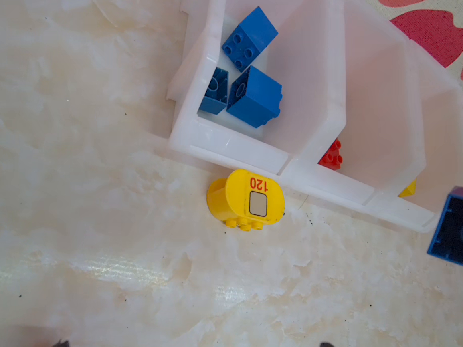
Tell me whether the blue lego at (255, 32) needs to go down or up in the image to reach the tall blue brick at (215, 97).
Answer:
Down.
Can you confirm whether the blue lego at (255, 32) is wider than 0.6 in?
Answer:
Yes.
